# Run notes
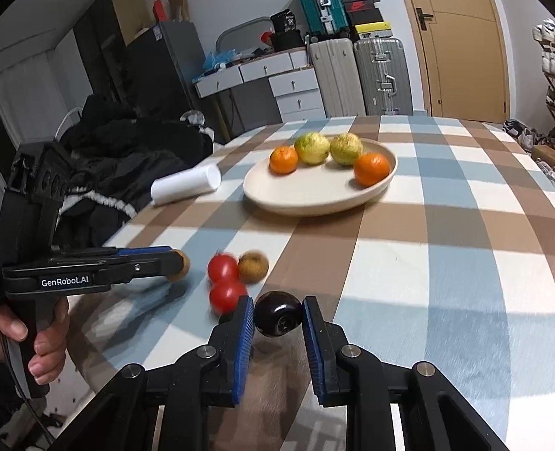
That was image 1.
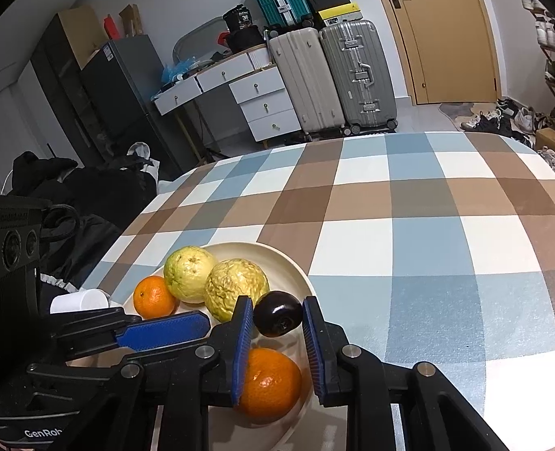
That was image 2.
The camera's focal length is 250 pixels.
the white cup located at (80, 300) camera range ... 0.222 meters
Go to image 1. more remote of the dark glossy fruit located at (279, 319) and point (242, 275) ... Point (242, 275)
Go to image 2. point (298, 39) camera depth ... 1.284 meters
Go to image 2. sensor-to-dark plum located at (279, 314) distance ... 0.113 meters
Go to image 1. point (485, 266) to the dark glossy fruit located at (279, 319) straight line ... 0.183 meters
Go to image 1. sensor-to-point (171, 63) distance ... 1.794 meters
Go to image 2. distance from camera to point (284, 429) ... 0.102 meters
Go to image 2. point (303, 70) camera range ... 1.436 meters
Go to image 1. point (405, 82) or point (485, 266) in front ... Point (485, 266)
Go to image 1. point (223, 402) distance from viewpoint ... 0.058 meters
